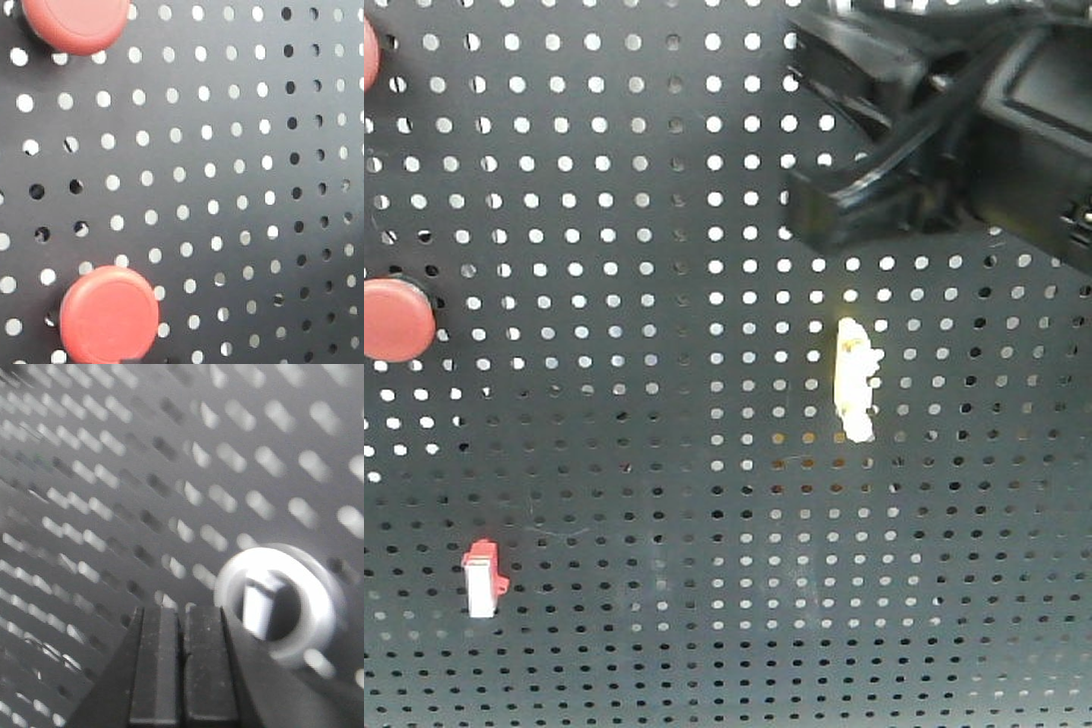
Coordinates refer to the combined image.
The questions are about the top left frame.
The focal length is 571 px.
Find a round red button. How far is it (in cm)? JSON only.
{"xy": [108, 317], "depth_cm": 20.9}
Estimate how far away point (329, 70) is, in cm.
27.1
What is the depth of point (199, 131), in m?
0.240
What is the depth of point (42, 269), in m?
0.215
